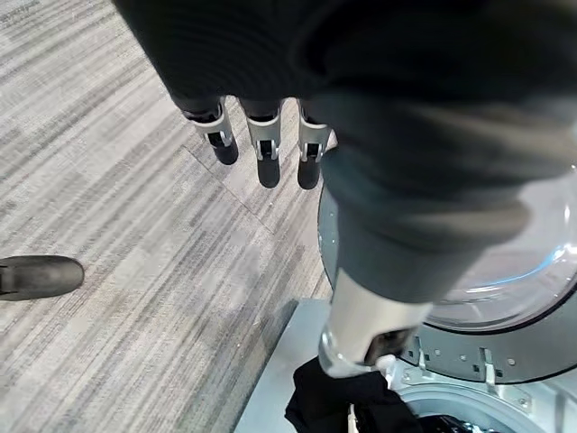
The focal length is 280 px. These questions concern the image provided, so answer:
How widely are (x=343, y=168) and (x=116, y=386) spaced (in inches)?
22.44

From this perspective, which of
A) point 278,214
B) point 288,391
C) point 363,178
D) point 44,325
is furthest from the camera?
point 278,214

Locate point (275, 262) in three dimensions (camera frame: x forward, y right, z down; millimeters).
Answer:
(700, -47, 77)

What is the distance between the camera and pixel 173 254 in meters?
0.541

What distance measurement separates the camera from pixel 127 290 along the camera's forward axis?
488mm

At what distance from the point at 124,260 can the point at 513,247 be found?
1.903ft

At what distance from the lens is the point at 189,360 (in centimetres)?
54.6

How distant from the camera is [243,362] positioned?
62.3 centimetres

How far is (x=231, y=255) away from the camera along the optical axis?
0.619 meters

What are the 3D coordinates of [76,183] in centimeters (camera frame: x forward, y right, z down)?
(45.5, -35.0, -7.7)

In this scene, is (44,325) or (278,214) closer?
(44,325)

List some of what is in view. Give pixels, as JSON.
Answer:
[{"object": "black garment", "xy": [342, 410]}]

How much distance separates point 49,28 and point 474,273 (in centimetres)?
73.5

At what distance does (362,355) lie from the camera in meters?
0.110

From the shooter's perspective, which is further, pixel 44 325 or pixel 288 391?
pixel 288 391

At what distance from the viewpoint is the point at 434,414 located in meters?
0.434

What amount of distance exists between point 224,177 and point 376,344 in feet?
1.889

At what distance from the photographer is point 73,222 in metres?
0.449
